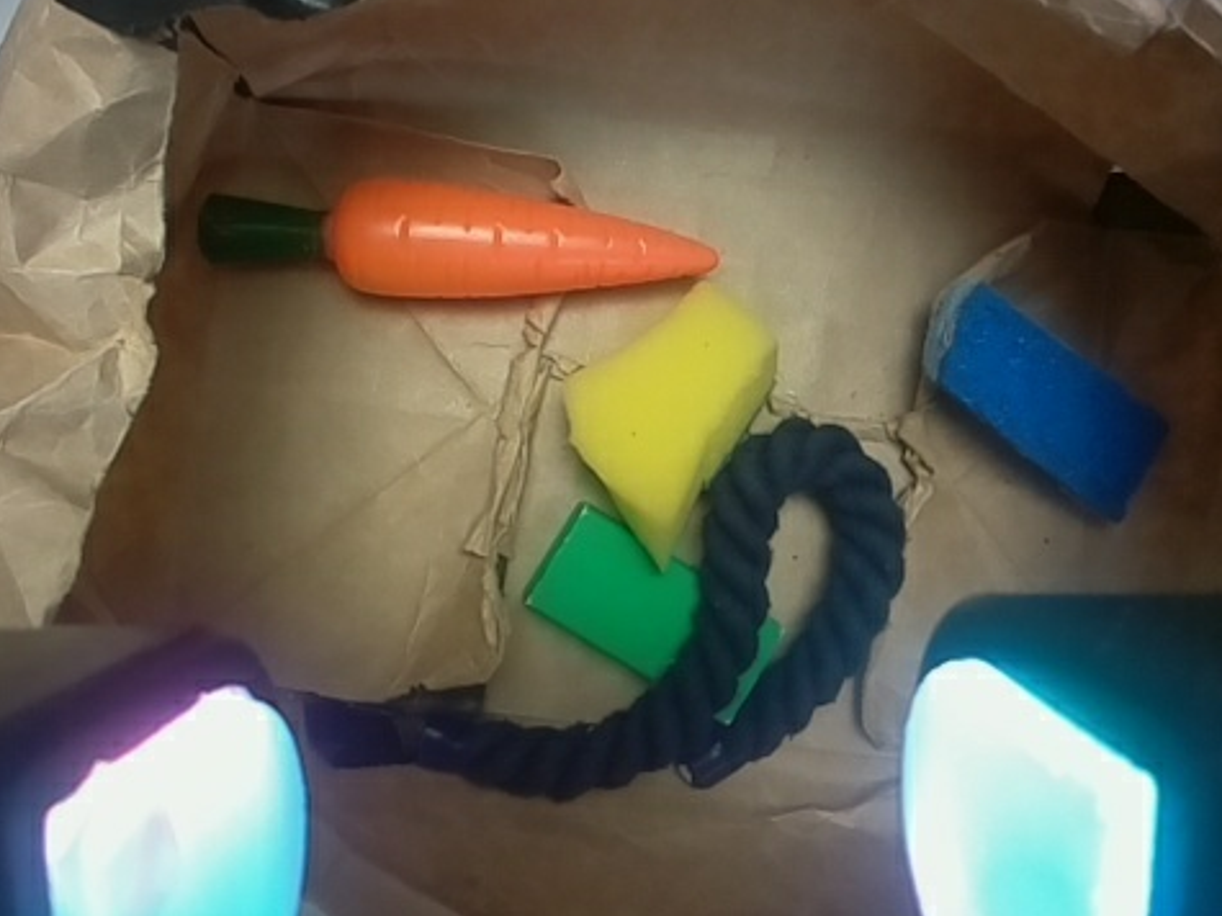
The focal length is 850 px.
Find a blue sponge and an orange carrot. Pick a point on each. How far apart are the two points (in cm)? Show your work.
Blue sponge: at (1045, 397), depth ≈ 20.3 cm
Orange carrot: at (492, 243), depth ≈ 20.9 cm
Gap in the image plane ≈ 14.0 cm
Depth gap = 20.9 − 20.3 = 0.6 cm
Total distance = √(gap in the image plane² + depth gap²) = √(14.0² + 0.6²) = 14.0 cm
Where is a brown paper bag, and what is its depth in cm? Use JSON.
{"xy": [68, 346], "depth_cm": 12.6}
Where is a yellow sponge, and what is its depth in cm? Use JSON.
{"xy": [672, 410], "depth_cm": 19.9}
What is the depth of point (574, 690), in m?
0.219
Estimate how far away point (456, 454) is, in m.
0.226
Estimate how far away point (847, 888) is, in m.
0.216
